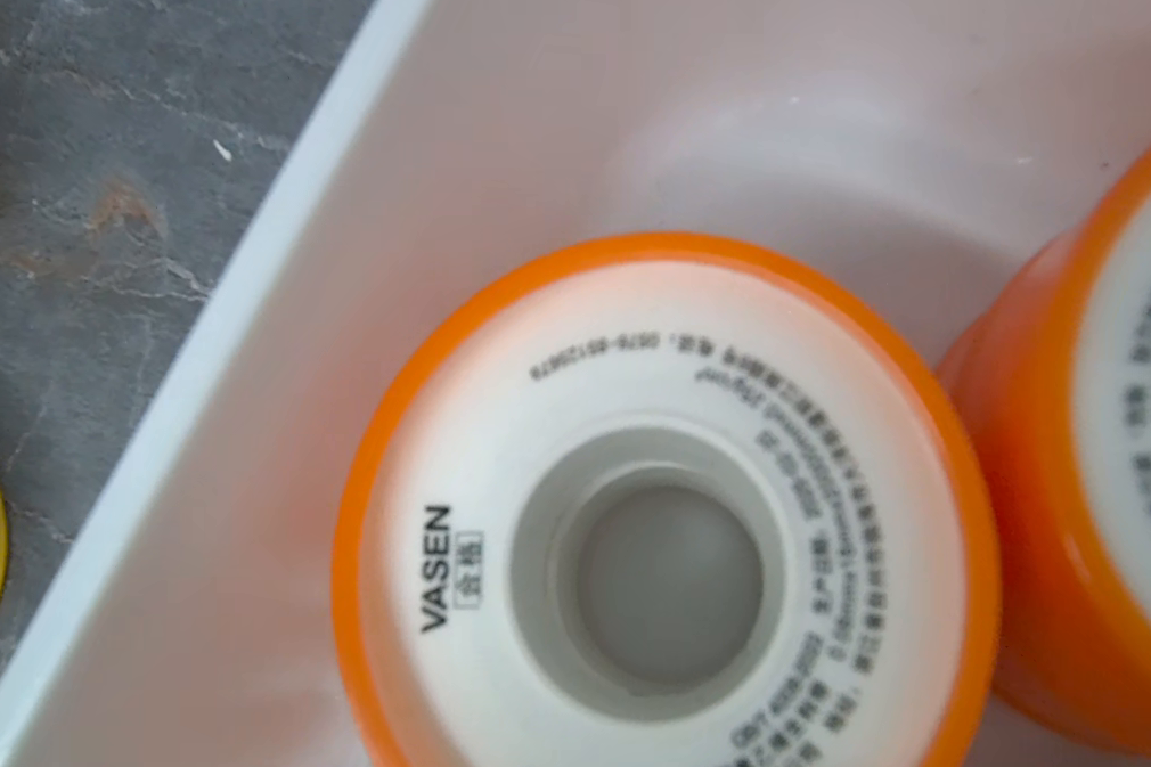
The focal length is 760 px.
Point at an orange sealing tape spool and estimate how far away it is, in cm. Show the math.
Position in the image: (661, 367)
Opposite edges: (351, 696), (981, 486)
Size in pixels = sqrt((981 - 351)^2 + (696 - 486)^2) = 664 px
Physical size ≈ 7.0 cm
Distance = focal length * physical size / size in pixels = 760 * 7.0 / 664 = 8.0 cm
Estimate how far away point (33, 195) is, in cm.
17.1
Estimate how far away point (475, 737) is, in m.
0.08
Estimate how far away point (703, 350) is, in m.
0.09
